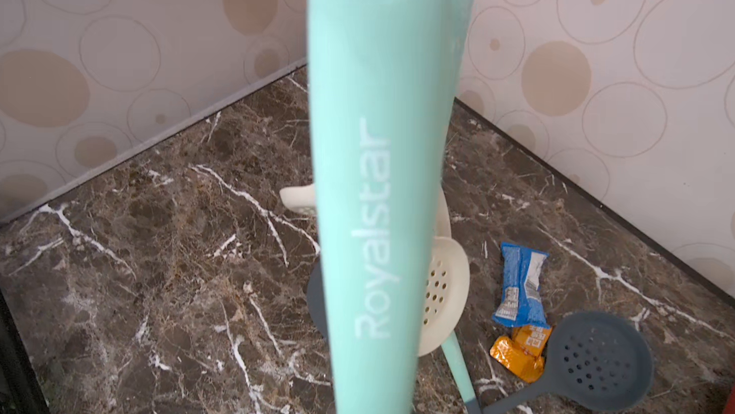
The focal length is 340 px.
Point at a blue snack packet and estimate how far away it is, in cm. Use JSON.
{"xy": [521, 308], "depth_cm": 41.1}
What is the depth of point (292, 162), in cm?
54.4
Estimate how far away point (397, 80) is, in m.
0.045
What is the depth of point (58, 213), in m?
0.482
